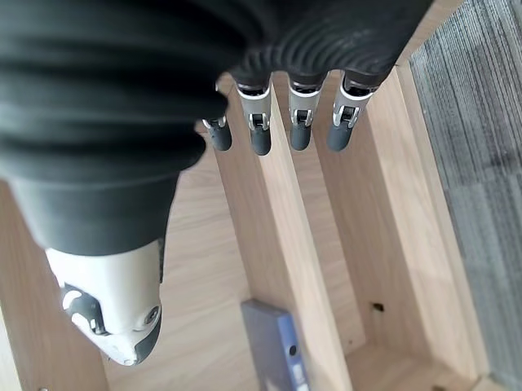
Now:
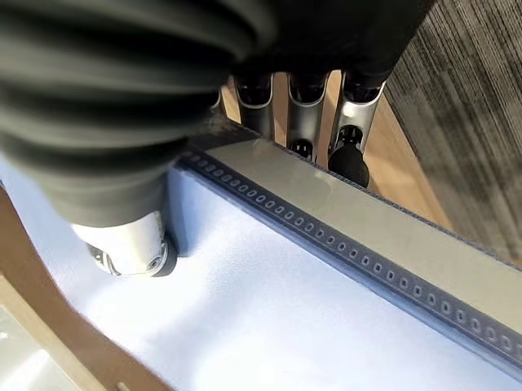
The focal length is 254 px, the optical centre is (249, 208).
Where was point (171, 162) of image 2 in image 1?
on the gripper
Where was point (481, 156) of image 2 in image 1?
out of view
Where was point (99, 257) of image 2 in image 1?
on the gripper
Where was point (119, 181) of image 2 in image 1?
on the gripper
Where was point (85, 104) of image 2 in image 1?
on the gripper
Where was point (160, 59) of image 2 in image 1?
on the gripper
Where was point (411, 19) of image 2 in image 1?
on the gripper
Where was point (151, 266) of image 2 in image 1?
on the gripper
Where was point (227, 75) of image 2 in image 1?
on the gripper
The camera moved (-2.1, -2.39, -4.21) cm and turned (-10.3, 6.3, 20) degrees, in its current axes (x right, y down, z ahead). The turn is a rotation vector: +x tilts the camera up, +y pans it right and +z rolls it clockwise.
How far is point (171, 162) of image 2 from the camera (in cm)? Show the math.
Same point in image 1: it moves with the camera, so can't triangulate
Depth ≈ 6.5 cm
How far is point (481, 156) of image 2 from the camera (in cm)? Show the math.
Same point in image 1: out of view, so can't triangulate
Depth ≈ 60.9 cm
